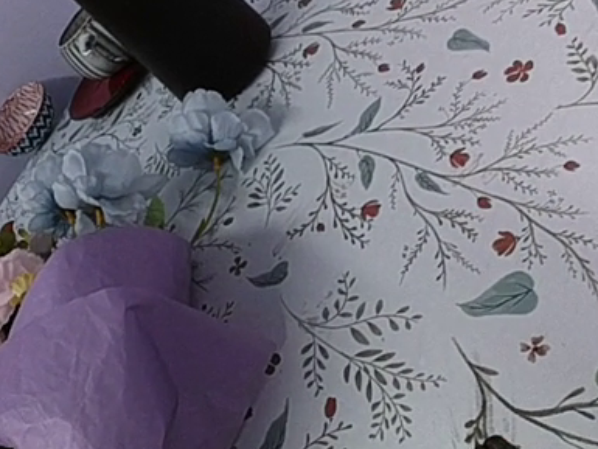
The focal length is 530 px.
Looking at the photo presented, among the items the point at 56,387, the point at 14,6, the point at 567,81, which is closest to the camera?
the point at 56,387

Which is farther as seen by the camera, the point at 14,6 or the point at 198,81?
the point at 14,6

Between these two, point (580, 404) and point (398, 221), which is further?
point (398, 221)

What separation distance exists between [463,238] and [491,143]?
0.170 ft

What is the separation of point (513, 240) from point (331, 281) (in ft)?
0.305

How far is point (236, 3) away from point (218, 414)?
11.64 inches

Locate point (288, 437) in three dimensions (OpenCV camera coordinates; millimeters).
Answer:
(-3, 98, 232)

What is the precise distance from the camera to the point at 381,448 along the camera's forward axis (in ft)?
0.673

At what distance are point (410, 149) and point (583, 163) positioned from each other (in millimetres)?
94

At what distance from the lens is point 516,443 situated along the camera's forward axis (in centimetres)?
17.5

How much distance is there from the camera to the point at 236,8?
380mm

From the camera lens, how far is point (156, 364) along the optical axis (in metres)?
0.210

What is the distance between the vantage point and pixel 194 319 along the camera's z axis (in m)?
0.232

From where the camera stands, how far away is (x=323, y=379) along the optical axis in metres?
0.238

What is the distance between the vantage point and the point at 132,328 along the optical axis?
0.203m

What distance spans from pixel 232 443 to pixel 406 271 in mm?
118

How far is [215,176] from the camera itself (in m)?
0.371

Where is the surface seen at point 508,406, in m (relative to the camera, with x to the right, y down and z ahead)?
(0.081, 0.069, 0.184)

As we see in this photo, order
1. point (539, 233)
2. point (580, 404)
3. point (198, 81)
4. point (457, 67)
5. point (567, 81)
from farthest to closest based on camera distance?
point (198, 81) → point (457, 67) → point (567, 81) → point (539, 233) → point (580, 404)

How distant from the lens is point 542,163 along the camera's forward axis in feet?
0.740

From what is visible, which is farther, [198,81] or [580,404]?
[198,81]

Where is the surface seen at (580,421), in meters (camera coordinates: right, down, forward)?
(0.103, 0.071, 0.165)

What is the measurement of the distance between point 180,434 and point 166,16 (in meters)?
0.277
